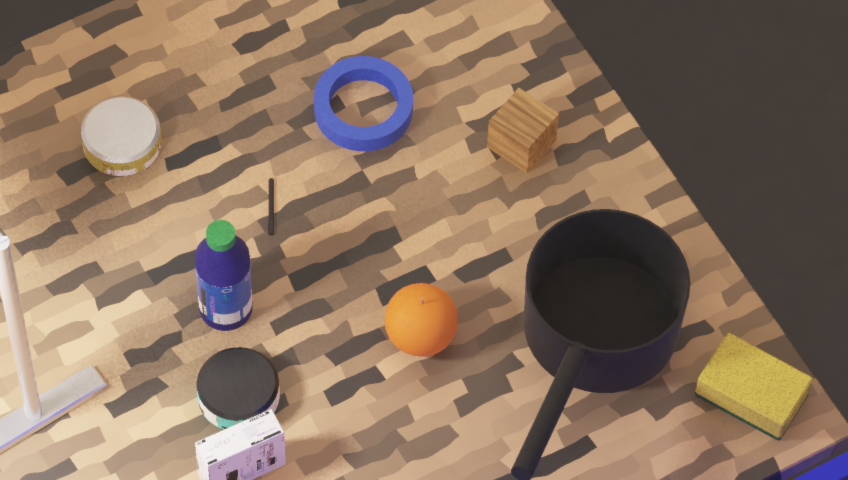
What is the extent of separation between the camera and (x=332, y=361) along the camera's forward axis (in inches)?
126.71

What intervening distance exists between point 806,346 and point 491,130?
2.960ft

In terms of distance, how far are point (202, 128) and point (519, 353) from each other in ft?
1.439

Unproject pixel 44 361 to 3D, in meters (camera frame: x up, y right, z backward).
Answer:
(-0.127, -0.397, -3.211)

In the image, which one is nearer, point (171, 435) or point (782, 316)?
point (171, 435)

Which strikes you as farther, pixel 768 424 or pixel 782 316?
pixel 782 316

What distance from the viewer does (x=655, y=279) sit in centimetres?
327.1

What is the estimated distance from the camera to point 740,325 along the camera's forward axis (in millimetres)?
3250

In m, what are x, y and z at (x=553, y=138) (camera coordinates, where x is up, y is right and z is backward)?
(0.111, 0.141, -3.349)

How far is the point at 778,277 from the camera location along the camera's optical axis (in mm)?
4119

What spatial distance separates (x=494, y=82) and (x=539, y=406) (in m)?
0.403

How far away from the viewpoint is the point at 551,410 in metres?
3.071

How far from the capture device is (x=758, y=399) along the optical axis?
10.381 ft

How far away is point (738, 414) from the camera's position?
3.185 metres

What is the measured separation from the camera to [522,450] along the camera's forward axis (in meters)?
3.040

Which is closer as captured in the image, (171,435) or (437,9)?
(171,435)

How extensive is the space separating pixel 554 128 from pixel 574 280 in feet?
0.578
